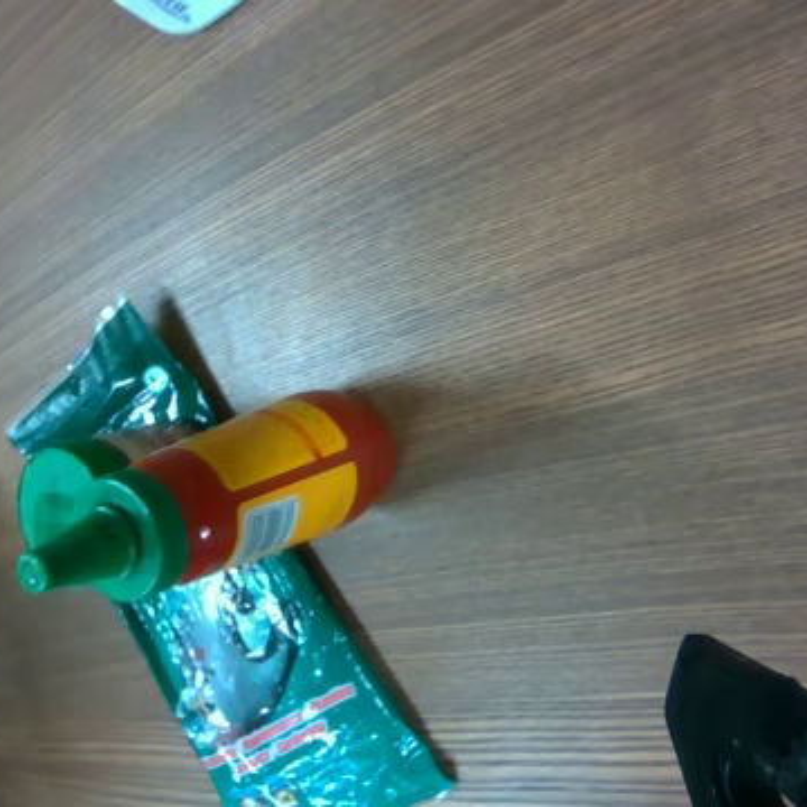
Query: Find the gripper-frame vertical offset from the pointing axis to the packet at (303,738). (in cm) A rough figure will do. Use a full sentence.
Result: In the end effector's frame, the vertical correction needed to align with the packet at (303,738) is 24 centimetres down.
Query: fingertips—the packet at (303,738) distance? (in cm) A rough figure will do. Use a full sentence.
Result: The packet at (303,738) lies roughly 31 centimetres from the fingertips.
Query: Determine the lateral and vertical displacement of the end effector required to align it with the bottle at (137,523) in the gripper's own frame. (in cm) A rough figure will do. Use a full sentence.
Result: The alignment correction needed for the bottle at (137,523) in the gripper's frame is 5 centimetres to the left and 5 centimetres down.
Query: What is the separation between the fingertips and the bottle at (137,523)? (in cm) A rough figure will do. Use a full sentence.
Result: The distance from the fingertips to the bottle is 13 centimetres.
